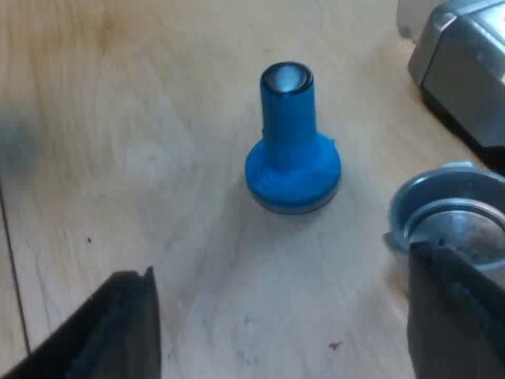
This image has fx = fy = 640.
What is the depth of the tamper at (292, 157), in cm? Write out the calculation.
True size ≈ 7.7 cm
Opposite edges: (292, 62), (292, 213)
Size in pixels = 213 − 62 = 151 px
Depth = focal length × true size ÷ size in pixels = 640 × 7.7 ÷ 151 = 32.6 cm
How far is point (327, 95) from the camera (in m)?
0.388
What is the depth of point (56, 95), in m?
0.404
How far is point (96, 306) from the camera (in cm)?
9.8
